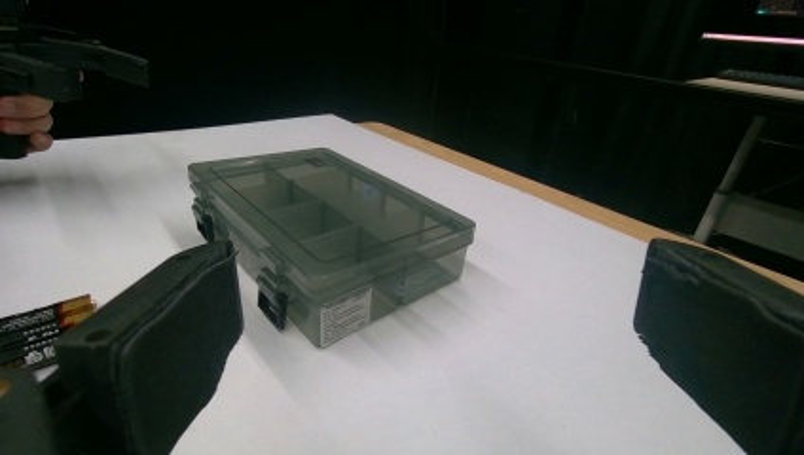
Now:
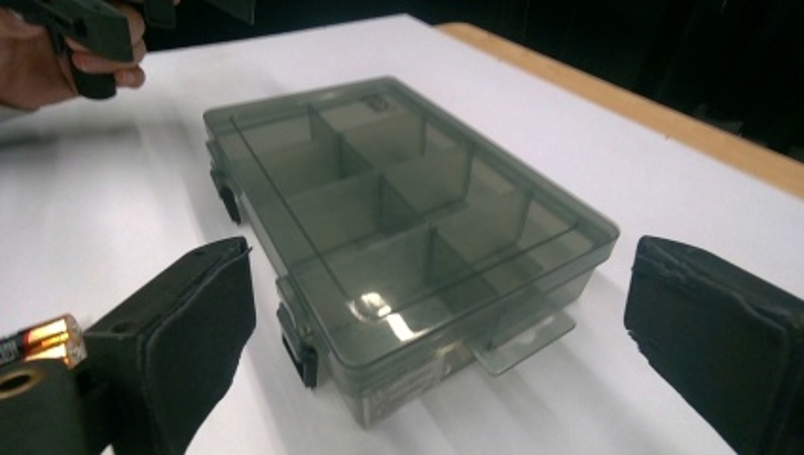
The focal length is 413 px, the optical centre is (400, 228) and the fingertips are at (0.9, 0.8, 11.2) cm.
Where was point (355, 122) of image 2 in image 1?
[302, 173]
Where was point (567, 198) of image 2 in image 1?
[442, 208]
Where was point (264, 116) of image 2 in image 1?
[236, 170]
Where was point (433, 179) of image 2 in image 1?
[359, 203]
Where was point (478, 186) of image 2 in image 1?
[389, 208]
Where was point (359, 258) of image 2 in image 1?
[317, 239]
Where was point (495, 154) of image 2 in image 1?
[399, 190]
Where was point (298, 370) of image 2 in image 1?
[272, 321]
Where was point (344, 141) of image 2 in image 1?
[294, 184]
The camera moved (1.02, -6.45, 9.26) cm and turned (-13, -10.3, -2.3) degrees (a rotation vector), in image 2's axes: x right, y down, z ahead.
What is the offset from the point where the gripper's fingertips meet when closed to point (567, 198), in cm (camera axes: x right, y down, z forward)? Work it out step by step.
In image 1: (442, 208)
Lens distortion: small
With the camera's turn undone = (442, 208) rotated by (13, 10.3, 2.3) degrees = (526, 112)
Parallax in y = 112 - 198 = -86 px
Pixels from centre = 112 - 228 = -116 px
Depth = (focal length · move down - pixels from centre · move ahead) / parallax = (413 · (-6.45) - (-116) · 9.26) / (-86) = (-2663.85 - (-1074.16)) / (-86) = -1589.69 / (-86) = 18.5 cm
Right of the camera = (x - centre x) · depth / focal length = (567 - 400) · 18.5 / 413 = 7.5 cm
Down from the camera = (y - centre y) · depth / focal length = (198 - 228) · 18.5 / 413 = -1.3 cm
From the fingertips = (right, down, depth) - fingertips = (7.5, -1.3, 18.5) - (0.9, 0.8, 11.2) = (6.6, -2.1, 7.3) cm
Would the fingertips close on that exact spot? no
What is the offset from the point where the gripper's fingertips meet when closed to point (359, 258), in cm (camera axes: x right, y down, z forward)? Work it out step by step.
In image 1: (317, 239)
Lens distortion: small
With the camera's turn undone = (317, 239) rotated by (13, 10.3, 2.3) degrees = (393, 143)
Parallax in y = 143 - 258 = -115 px
Pixels from centre = 143 - 228 = -85 px
Depth = (focal length · move down - pixels from centre · move ahead) / parallax = (413 · (-6.45) - (-85) · 9.26) / (-115) = (-2663.85 - (-787.1)) / (-115) = -1876.75 / (-115) = 16.3 cm
Right of the camera = (x - centre x) · depth / focal length = (359 - 400) · 16.3 / 413 = -1.6 cm
Down from the camera = (y - centre y) · depth / focal length = (258 - 228) · 16.3 / 413 = 1.2 cm
From the fingertips = (right, down, depth) - fingertips = (-1.6, 1.2, 16.3) - (0.9, 0.8, 11.2) = (-2.5, 0.4, 5.1) cm
Would the fingertips close on that exact spot? no
